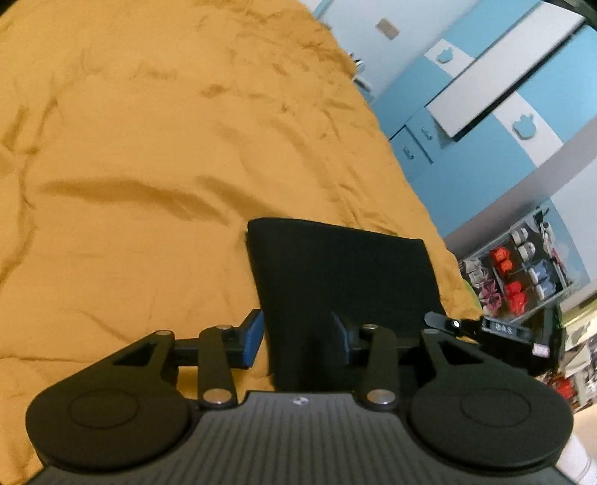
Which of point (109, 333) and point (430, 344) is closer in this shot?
point (430, 344)

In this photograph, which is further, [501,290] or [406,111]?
[406,111]

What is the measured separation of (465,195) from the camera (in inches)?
48.01

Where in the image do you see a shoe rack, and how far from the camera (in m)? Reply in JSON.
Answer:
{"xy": [522, 269], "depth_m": 1.130}

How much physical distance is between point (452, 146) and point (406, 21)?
99.0cm

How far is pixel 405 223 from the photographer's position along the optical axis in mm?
424

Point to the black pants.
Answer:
(343, 276)

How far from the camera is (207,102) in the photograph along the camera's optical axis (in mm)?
295

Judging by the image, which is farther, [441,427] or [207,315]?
[207,315]

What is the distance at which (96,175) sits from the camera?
0.547 feet

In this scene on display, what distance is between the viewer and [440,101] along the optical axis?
54.50 inches

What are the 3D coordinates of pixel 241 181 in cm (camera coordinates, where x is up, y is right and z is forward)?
(6.1, -5.3, 25.0)

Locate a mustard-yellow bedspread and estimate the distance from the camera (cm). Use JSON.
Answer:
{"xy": [149, 149], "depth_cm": 20.8}

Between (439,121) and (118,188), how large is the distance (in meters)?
1.70

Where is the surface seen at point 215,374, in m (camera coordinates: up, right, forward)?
(-0.037, -0.024, 0.071)

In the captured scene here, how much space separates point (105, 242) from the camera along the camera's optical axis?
5.94 inches

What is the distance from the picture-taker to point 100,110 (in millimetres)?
197

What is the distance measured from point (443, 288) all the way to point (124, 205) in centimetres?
41.8

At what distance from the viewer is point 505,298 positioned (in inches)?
46.45

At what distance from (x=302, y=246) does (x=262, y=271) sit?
0.04 m
